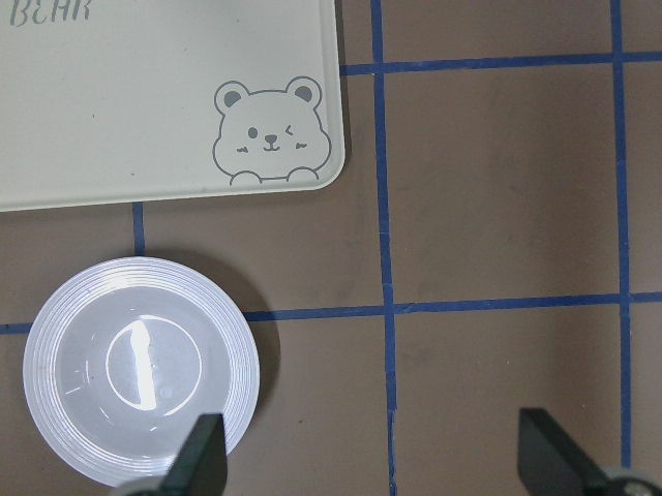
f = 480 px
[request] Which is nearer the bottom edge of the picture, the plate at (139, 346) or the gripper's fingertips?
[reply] the gripper's fingertips
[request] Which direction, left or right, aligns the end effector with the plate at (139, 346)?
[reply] left
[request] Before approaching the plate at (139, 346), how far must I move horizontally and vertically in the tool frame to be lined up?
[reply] left: 20.6 centimetres, down: 6.9 centimetres
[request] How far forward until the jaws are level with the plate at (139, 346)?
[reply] 31.1 centimetres
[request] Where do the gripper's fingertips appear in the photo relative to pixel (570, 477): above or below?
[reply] above
